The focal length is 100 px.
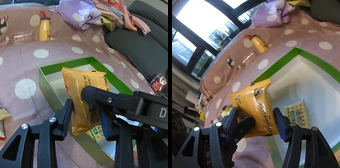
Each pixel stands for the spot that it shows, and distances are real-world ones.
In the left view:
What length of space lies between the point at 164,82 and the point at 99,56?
0.495 m

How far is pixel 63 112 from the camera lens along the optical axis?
0.291 feet

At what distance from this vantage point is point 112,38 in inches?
29.22

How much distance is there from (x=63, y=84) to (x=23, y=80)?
5.15 inches

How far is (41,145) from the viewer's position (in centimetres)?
4.8

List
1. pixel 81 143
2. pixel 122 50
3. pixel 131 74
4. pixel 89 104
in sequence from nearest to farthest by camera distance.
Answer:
pixel 89 104, pixel 81 143, pixel 131 74, pixel 122 50

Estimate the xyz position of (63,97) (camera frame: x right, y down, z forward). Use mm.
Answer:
(-57, 38, 263)

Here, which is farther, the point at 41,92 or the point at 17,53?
the point at 17,53

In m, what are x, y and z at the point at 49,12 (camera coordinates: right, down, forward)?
(-0.210, -0.421, 0.422)

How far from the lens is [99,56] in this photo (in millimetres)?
545

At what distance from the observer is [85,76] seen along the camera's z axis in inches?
4.59

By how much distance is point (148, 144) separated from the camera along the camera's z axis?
4.6 cm

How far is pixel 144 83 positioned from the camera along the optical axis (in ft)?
1.825

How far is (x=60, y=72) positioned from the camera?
10.91 inches

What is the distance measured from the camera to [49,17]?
16.77 inches

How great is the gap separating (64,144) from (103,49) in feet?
2.132

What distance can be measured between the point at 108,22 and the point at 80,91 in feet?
2.278

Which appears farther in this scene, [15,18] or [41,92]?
[15,18]

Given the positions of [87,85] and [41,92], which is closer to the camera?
[87,85]

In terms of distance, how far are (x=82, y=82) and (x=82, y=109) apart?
31 mm

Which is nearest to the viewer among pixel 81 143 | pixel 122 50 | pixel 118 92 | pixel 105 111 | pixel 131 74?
pixel 105 111

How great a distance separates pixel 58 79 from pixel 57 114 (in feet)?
0.712

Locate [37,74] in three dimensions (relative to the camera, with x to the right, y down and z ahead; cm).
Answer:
(-15.2, -2.9, 28.5)
